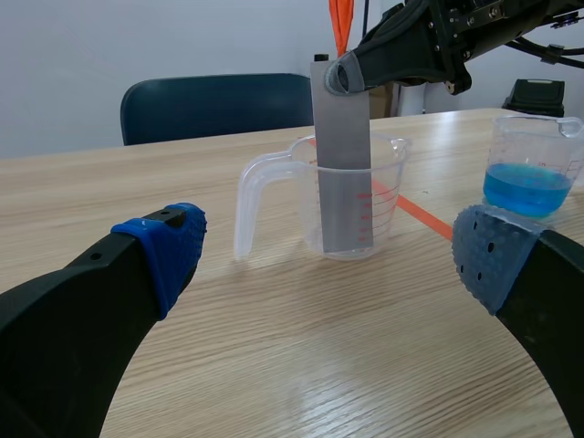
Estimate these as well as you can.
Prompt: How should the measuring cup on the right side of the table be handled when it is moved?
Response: It should be held securely, kept upright and moved slowly so that its contents do not spill.

Prompt: How far from the camera would you say pixel column 241, row 189 is? (Unit: cm)
Response: 27.4

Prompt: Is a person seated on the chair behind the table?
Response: No, nobody is seated on the chair behind the table.

Prompt: Work out how far pixel column 24, row 61 is from the camera's viewpoint. (Unit: cm)
Response: 118.7

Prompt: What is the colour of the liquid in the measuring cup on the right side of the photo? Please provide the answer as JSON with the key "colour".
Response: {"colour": "blue"}

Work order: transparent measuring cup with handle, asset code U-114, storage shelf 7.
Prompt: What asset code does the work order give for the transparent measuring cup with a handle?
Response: The asset code given for the transparent measuring cup is U-114.

